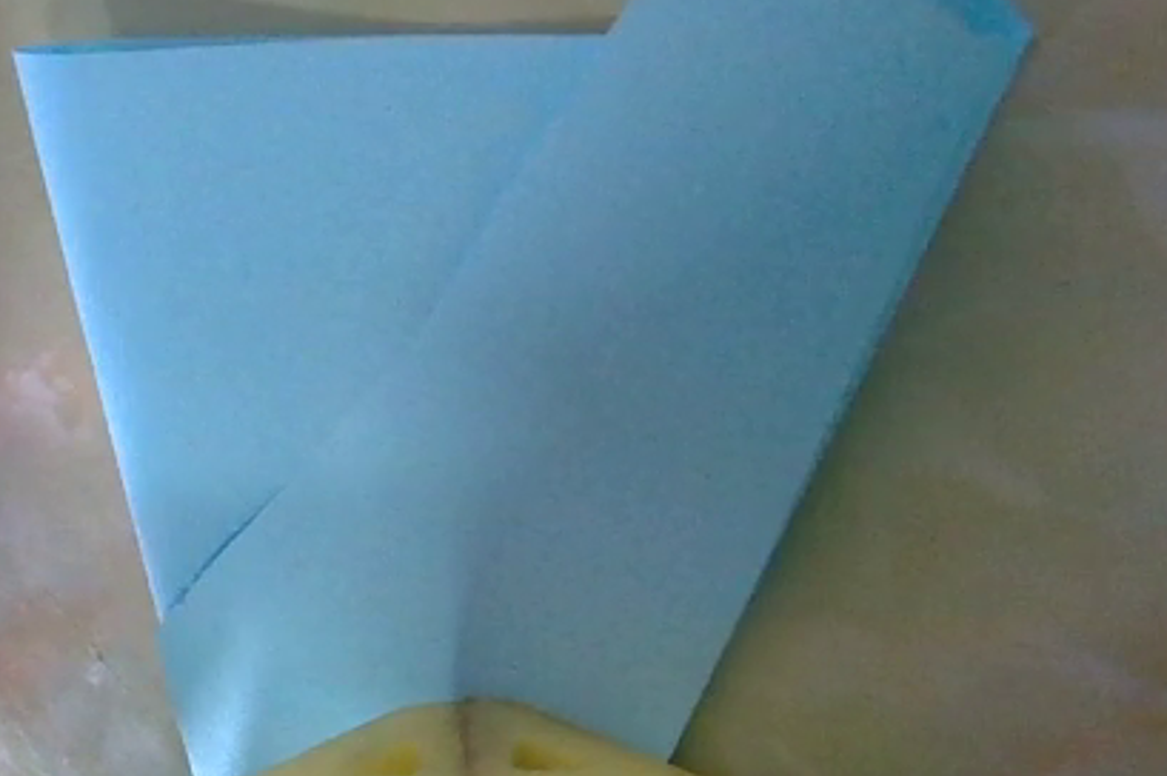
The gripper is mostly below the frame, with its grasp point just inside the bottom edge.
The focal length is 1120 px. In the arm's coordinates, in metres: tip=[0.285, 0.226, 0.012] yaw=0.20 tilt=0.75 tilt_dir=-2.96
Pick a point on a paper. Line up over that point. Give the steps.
Paper: at (526, 349)
Spot straight below the gripper: (487, 739)
Gap right in the image ~ 0.006 m
Gap up in the image ~ 0.040 m
Image right, in the arm's axes = (cos(yaw), sin(yaw)) = (cos(0.20), sin(0.20)) = (0.980, 0.199)
Image up, in the arm's axes = (-sin(yaw), cos(yaw)) = (-0.199, 0.980)
Move = gap right * image right + gap up * image up = 0.006 * (0.980, 0.199) + 0.040 * (-0.199, 0.980) = (-0.002, 0.040) m
New position = tip + move = (0.285, 0.226) + (-0.002, 0.040) = (0.283, 0.266) m
Length of the move = sqrt((-0.002)**2 + 0.040**2) = 0.040 m
Lined up to begin with (within 0.02 m)? 0.040 >= 0.02, so no
